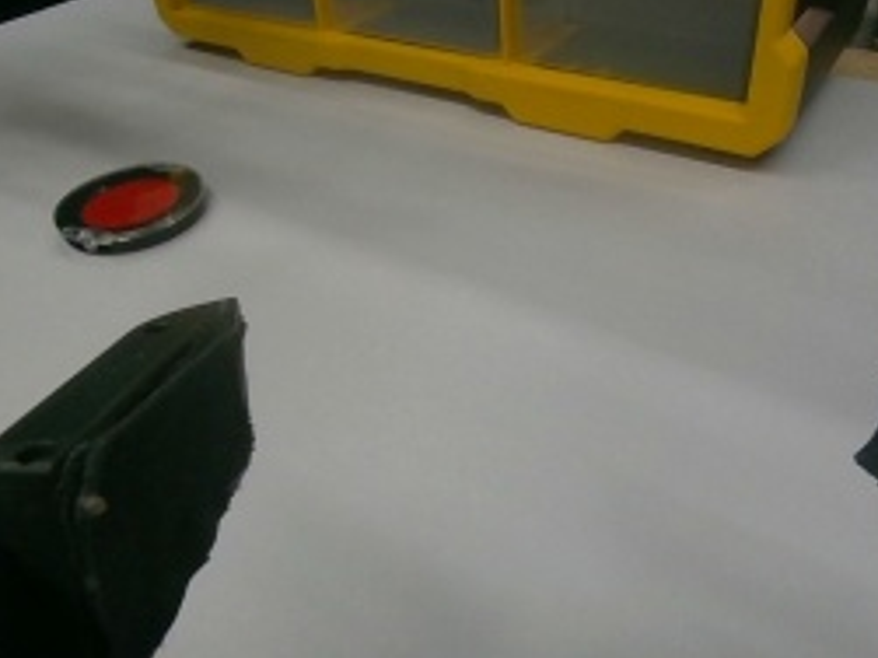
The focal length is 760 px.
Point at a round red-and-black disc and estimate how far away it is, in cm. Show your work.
Pixel: (141, 204)
Endpoints: (62, 232), (201, 186)
Apparent size = √((201 − 62)² + (232 − 186)²) = 146 px
Real size ≈ 5.8 cm
Distance = focal length × real size ÷ apparent size = 760 × 5.8 ÷ 146 = 30.2 cm
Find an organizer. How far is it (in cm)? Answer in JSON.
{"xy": [620, 8], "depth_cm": 32.6}
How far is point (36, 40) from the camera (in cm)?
52.7
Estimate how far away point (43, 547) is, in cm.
6.3
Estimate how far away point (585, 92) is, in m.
0.34
